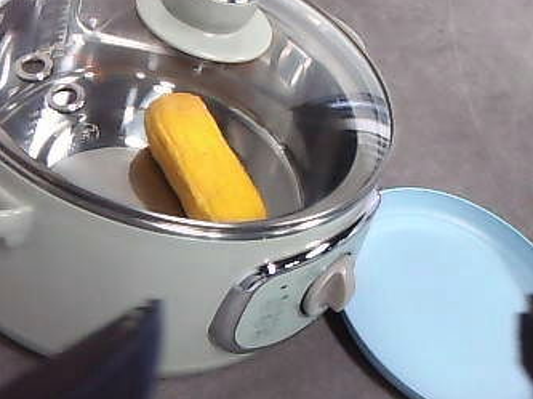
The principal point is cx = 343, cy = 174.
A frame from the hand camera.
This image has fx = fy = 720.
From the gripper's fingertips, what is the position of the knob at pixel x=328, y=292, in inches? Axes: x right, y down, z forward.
(-0.3, 1.4, 10.0)

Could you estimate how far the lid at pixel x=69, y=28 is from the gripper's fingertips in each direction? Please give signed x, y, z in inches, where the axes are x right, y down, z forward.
(-6.3, -4.4, 11.5)

